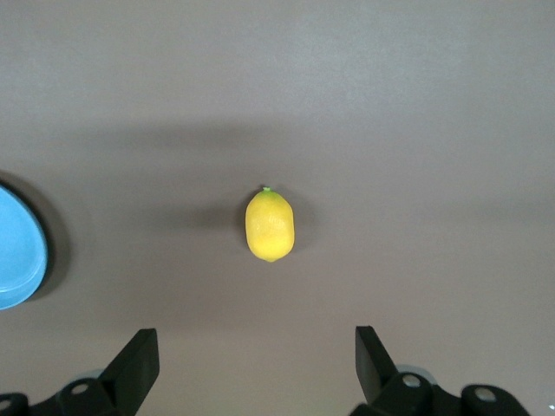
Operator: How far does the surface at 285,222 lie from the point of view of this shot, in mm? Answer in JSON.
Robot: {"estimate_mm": 395}
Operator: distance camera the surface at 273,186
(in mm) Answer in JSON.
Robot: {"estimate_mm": 430}
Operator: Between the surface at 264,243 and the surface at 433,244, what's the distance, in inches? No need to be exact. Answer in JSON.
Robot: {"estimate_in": 9}
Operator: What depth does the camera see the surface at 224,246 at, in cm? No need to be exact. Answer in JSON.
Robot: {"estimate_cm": 46}
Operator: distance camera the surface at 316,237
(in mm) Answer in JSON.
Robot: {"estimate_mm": 451}
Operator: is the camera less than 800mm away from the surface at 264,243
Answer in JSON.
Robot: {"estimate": true}
